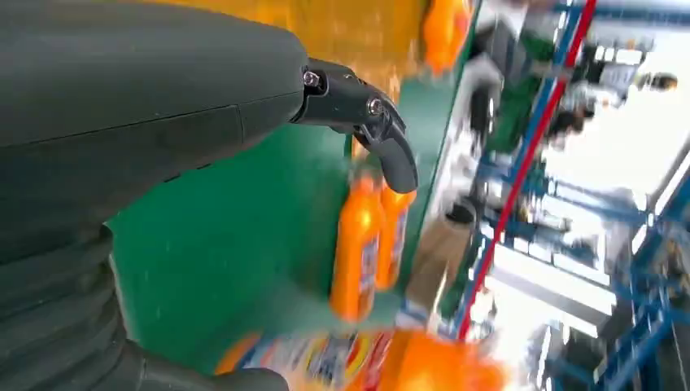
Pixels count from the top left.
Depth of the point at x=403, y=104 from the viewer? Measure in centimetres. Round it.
Approximately 63 cm.
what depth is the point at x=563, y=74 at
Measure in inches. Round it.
Approximately 80 in.
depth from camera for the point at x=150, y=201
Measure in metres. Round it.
Approximately 0.29 m.
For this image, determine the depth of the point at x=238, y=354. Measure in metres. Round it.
Approximately 0.46 m.
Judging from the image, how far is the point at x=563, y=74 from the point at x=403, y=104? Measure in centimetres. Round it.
Approximately 189 cm.
